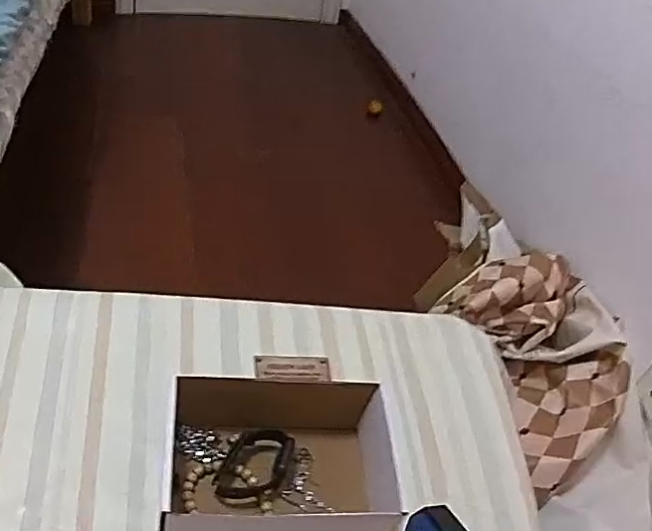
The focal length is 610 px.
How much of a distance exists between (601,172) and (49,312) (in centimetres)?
101.3

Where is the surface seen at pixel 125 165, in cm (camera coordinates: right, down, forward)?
(-51.0, -26.7, 151.9)

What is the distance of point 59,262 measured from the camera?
1.23 meters

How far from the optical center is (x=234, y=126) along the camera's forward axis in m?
1.76

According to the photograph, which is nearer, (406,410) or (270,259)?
(406,410)

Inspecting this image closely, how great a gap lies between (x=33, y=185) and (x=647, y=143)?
137.5 centimetres

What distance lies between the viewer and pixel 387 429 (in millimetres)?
481

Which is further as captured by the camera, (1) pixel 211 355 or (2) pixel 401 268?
(2) pixel 401 268

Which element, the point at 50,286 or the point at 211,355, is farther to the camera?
the point at 50,286

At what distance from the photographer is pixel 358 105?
2015 millimetres

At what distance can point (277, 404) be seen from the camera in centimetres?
51.0

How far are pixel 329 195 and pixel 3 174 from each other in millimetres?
853

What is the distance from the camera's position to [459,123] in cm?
168.7

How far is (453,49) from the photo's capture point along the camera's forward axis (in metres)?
1.67

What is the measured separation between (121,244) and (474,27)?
1.08 meters

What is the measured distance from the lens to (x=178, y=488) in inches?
18.27

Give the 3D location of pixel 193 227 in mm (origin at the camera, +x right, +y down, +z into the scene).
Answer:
(-306, -89, 1400)

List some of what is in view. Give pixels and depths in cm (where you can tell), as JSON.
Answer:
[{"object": "open cardboard box", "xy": [384, 453], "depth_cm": 47.8}, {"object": "striped cloth", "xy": [46, 453], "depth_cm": 45.7}, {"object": "beige bead bracelet", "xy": [191, 485]}, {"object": "black bracelet", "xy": [250, 465]}, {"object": "small wooden plaque", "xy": [292, 366]}]
